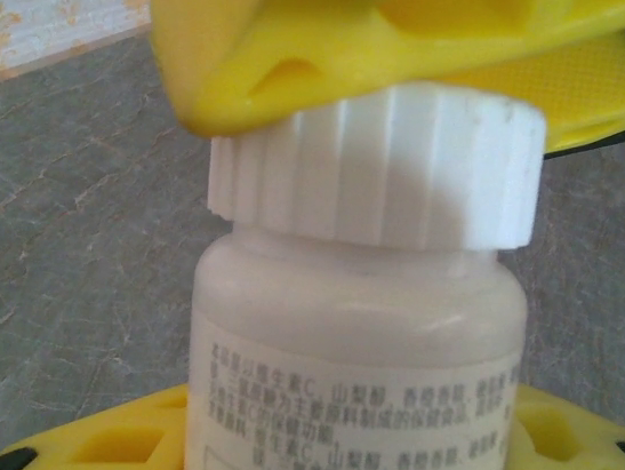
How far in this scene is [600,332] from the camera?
0.322 m

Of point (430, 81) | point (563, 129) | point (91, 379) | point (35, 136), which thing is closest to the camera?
point (430, 81)

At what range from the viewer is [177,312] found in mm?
281

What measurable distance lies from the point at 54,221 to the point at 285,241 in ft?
1.001

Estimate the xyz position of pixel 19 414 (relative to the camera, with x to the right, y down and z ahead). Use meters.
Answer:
(-0.149, 0.091, 0.234)

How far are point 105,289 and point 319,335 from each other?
0.879 ft

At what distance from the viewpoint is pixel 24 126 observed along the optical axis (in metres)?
0.355

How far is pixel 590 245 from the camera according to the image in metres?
0.376

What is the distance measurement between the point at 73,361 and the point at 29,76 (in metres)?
0.275

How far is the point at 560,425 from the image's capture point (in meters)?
0.066

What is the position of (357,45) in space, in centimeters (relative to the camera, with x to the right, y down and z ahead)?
(0.4, -1.8, 4.2)

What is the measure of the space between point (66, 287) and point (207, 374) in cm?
26.2

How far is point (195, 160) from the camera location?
1.190ft

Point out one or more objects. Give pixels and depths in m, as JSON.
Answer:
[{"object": "white bottle", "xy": [357, 316], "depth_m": 0.048}, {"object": "ribbed white cap", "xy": [373, 168], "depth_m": 0.047}]

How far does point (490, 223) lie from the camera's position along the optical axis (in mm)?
51

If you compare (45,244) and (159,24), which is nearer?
(159,24)

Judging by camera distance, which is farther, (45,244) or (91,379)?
(45,244)

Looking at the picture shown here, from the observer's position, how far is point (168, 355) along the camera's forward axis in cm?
26.4
